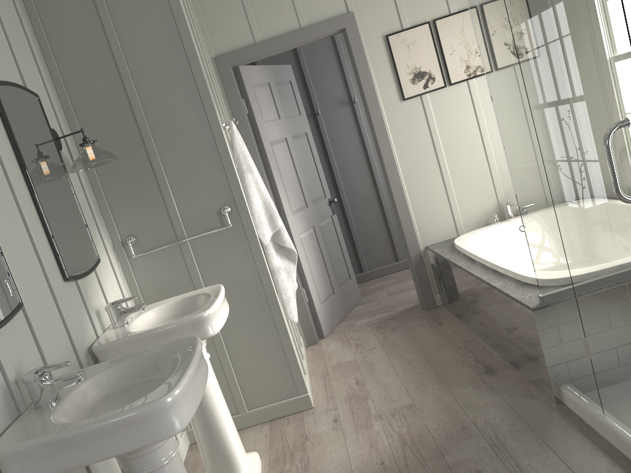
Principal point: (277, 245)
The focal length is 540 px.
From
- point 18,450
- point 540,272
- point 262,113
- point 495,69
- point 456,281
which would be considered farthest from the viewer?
point 262,113

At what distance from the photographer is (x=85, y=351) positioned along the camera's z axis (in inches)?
88.1

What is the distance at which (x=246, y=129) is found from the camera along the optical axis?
385 centimetres

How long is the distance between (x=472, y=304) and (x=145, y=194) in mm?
1998

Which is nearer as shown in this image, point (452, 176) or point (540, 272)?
point (540, 272)

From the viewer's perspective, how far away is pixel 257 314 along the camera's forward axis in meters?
3.03

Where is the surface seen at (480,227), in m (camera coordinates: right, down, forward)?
(1.49, -0.13, 3.98)

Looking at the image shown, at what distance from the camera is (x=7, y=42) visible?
2416 millimetres

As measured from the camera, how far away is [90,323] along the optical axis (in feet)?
7.75

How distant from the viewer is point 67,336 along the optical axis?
2.12 metres

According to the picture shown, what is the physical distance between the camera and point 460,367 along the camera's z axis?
302 centimetres

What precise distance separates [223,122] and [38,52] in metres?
0.99

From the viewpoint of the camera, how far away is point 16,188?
207cm

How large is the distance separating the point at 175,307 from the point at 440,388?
1.45m

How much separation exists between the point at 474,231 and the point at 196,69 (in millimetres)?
2218

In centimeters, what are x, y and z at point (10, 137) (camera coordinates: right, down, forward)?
(-105, -42, 215)

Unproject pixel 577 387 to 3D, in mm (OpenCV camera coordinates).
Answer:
(1245, 589, 2258)

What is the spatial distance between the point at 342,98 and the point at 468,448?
360 cm

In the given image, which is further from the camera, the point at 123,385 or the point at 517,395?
the point at 517,395

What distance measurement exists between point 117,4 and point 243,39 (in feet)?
3.85

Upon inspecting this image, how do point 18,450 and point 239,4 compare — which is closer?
point 18,450

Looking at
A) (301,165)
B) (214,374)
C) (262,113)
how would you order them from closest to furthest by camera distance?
(214,374), (262,113), (301,165)

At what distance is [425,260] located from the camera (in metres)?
4.01
